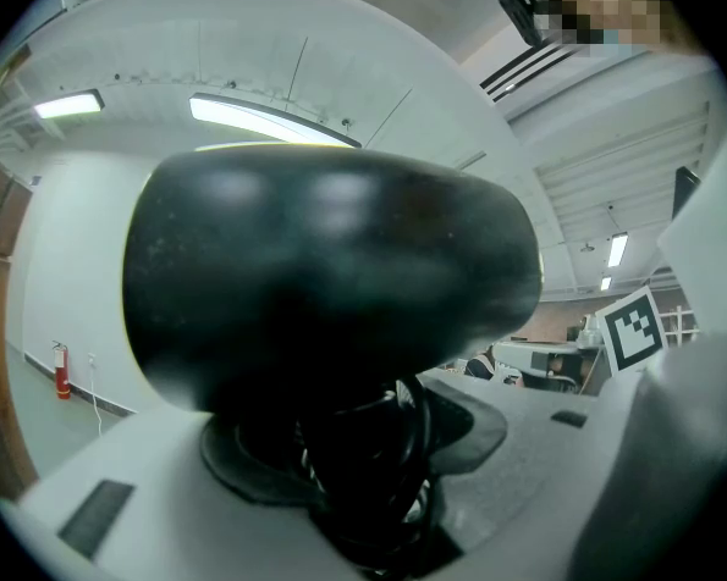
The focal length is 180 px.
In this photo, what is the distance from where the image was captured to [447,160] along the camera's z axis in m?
1.425

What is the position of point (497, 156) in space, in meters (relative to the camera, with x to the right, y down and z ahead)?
(1.261, -1.223, 1.255)

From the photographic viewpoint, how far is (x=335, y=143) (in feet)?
3.241

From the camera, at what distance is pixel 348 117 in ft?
3.591

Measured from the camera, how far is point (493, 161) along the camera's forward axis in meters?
1.326

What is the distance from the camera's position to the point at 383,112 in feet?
3.403

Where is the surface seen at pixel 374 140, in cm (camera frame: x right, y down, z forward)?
(10.4, -128.5, 131.1)

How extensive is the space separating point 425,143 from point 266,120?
125.2 cm

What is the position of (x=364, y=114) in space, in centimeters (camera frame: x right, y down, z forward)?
(2.1, -133.4, 105.8)

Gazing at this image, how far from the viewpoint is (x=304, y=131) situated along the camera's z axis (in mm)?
895

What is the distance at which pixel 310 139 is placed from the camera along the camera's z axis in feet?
3.166

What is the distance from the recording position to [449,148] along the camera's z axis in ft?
4.222

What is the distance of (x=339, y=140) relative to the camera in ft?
3.168
